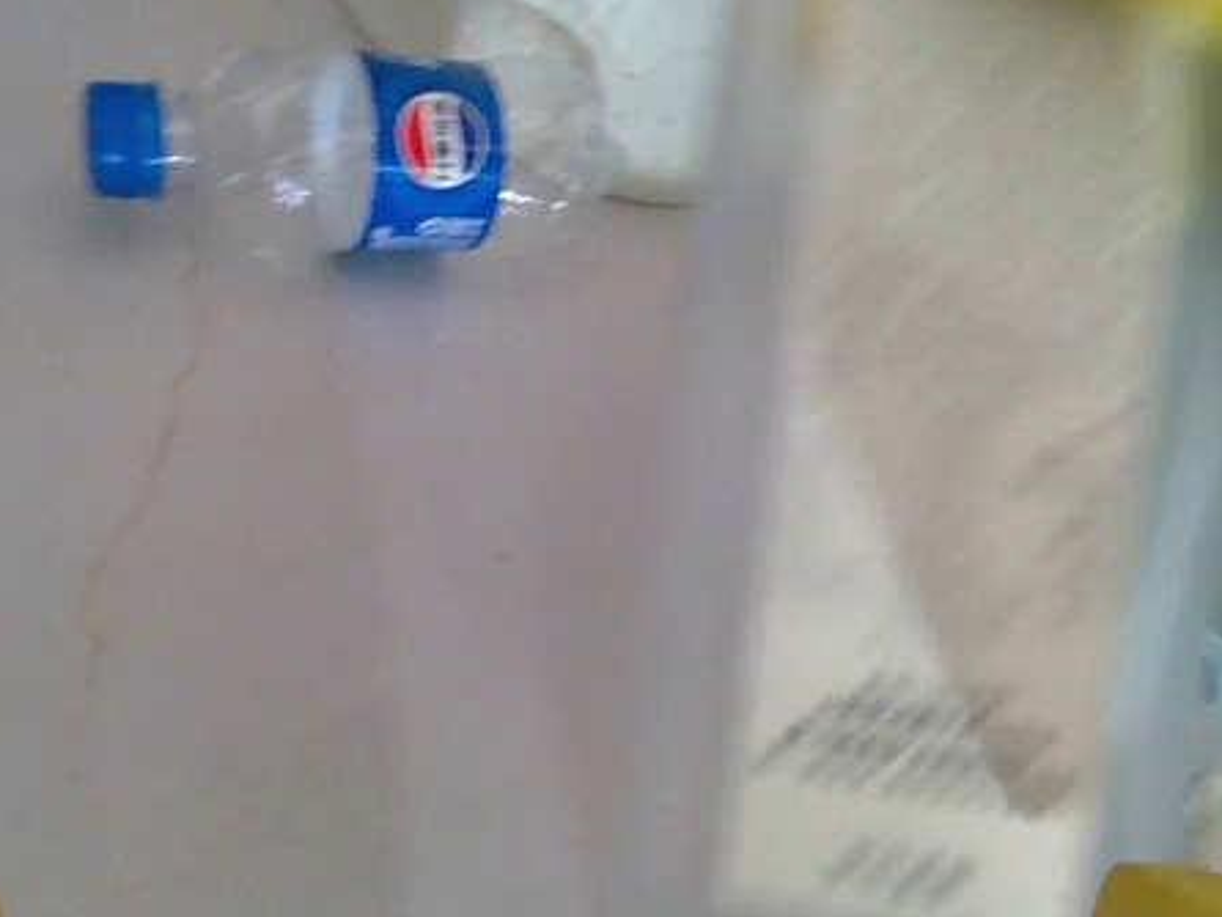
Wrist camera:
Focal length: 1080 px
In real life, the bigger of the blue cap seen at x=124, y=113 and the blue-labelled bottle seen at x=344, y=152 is the blue-labelled bottle.
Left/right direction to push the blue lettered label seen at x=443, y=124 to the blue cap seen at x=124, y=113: left.
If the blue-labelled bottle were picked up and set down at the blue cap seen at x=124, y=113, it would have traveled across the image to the left.
